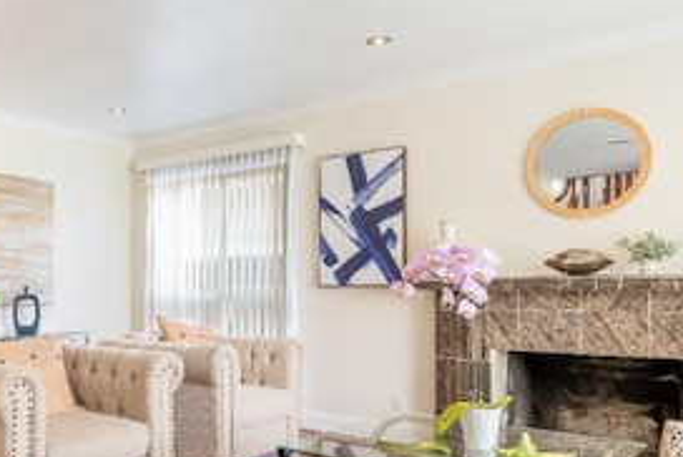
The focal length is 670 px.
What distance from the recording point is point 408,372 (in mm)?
4786

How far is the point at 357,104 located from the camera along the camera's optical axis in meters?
5.17

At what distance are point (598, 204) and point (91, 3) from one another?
3.05 metres

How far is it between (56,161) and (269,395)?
2905 millimetres

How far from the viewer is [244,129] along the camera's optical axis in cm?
564

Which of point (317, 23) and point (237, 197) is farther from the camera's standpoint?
point (237, 197)

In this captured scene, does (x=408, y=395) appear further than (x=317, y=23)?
Yes

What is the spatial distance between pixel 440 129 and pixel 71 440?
322 cm

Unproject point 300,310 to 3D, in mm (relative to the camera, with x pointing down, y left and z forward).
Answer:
(636, 356, 5228)

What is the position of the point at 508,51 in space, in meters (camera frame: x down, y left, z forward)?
(-1.03, -0.91, 4.51)

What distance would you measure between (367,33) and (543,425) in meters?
2.62

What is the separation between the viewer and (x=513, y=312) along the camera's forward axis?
4362 millimetres

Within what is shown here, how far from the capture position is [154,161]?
5.93 m

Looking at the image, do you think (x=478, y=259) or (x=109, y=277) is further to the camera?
(x=109, y=277)

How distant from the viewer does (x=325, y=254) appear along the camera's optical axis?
5.13m

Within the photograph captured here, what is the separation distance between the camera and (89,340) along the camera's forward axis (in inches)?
207

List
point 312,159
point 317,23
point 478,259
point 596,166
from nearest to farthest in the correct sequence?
point 478,259 → point 317,23 → point 596,166 → point 312,159

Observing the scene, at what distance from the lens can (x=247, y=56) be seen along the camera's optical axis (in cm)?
416

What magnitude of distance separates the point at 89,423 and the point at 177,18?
209cm

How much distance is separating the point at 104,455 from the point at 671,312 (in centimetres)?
299

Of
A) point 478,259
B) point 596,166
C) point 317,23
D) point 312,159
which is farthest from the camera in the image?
point 312,159

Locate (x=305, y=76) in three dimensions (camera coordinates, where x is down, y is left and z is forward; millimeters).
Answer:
(-1001, 293, 4670)

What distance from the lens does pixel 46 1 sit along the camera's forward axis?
310cm
